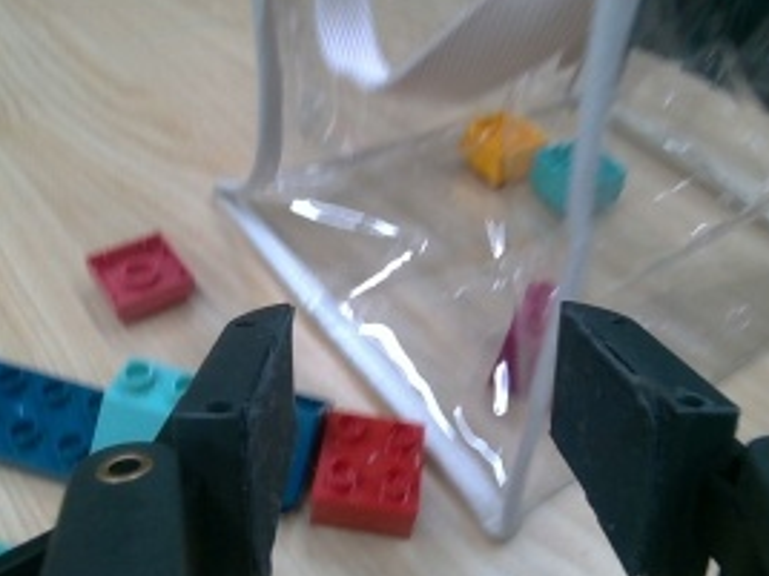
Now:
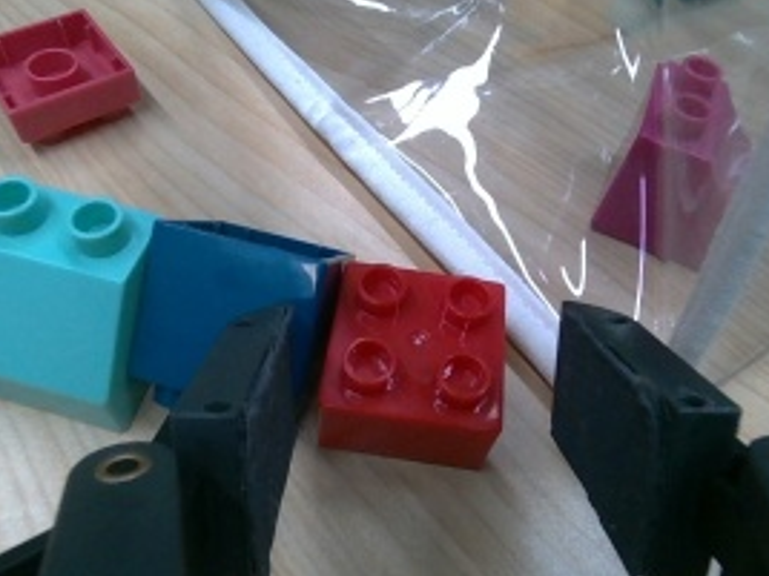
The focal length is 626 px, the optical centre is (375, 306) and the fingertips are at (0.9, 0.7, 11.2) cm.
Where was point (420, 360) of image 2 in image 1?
[372, 471]
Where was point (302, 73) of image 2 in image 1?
[302, 274]
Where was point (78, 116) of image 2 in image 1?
[156, 305]
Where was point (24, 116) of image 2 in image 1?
[124, 307]
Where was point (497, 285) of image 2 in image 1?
[419, 425]
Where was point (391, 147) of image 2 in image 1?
[358, 329]
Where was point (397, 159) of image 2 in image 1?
[361, 337]
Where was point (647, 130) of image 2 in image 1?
[513, 327]
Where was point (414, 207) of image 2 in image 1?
[372, 370]
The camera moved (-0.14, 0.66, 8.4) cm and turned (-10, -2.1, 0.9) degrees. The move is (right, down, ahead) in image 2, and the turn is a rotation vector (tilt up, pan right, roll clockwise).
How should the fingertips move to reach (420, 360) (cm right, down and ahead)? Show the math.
Match in image 1: (372, 471)
Lens distortion: small
Corrected for the turn = (372, 471) rotated by (10, 2.1, -0.9) degrees = (396, 358)
Parallax in x = 396 - 420 = -24 px
Pixels from centre = 396 - 375 = 21 px
Depth = (focal length * move right - pixels from centre * move ahead) / parallax = (626 * (-0.14) - 21 * 8.4) / (-24) = (-87.64 - 176.4) / (-24) = -264.04 / (-24) = 11.0 cm
Right of the camera = (x - centre x) * depth / focal length = (420 - 375) * 11.0 / 626 = 0.8 cm
Down from the camera = (y - centre y) * depth / focal length = (360 - 306) * 11.0 / 626 = 0.9 cm
From the fingertips = (right, down, depth) - fingertips = (0.8, 0.9, 11.0) - (0.9, 0.7, 11.2) = (-0.1, 0.2, -0.2) cm
Between the fingers? yes
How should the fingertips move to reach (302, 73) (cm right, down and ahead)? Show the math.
Match in image 1: (302, 274)
Lens distortion: small
Corrected for the turn = (302, 274) rotated by (10, 2.1, -0.9) degrees = (322, 164)
Parallax in y = 164 - 73 = 91 px
Pixels from centre = 164 - 306 = -142 px
Depth = (focal length * move down - pixels from centre * move ahead) / parallax = (626 * 0.66 - (-142) * 8.4) / 91 = (413.16 - (-1192.8)) / 91 = 1605.96 / 91 = 17.6 cm
Right of the camera = (x - centre x) * depth / focal length = (302 - 375) * 17.6 / 626 = -2.1 cm
Down from the camera = (y - centre y) * depth / focal length = (73 - 306) * 17.6 / 626 = -6.6 cm
From the fingertips = (right, down, depth) - fingertips = (-2.1, -6.6, 17.6) - (0.9, 0.7, 11.2) = (-3.0, -7.3, 6.4) cm
Between the fingers? no
